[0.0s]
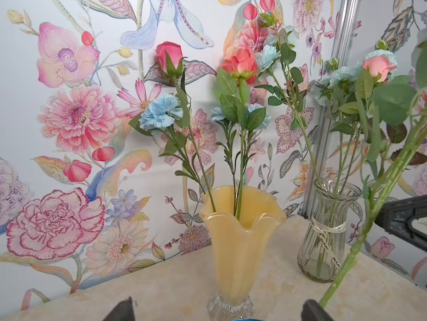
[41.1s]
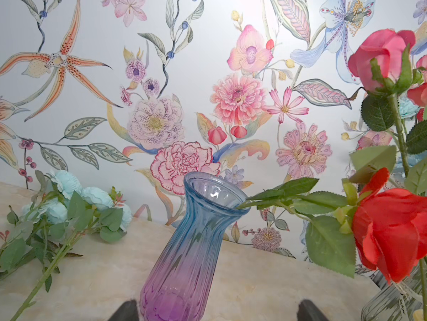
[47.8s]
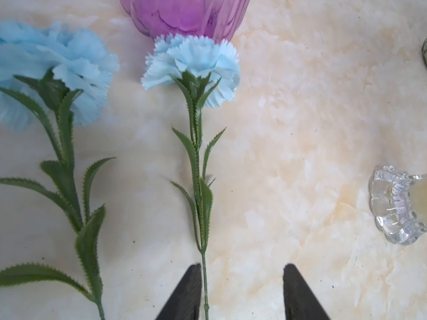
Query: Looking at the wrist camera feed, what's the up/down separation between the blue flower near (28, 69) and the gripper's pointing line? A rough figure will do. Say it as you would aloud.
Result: up by three inches
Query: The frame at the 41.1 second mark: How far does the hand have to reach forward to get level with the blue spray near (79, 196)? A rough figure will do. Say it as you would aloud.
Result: twelve inches
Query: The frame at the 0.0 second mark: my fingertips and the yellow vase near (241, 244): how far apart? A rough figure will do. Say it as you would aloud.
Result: eleven inches
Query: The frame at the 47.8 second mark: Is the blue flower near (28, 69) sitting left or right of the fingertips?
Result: left
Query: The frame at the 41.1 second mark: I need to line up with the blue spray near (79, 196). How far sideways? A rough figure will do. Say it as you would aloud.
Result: left by ten inches
